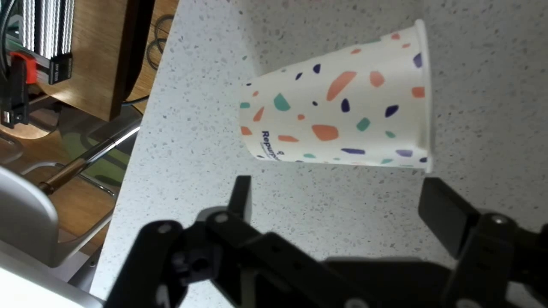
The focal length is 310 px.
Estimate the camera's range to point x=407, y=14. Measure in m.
0.208 m
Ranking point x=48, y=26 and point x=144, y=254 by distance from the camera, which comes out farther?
point x=48, y=26
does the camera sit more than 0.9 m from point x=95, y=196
yes
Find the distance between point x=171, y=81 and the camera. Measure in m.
0.259 m
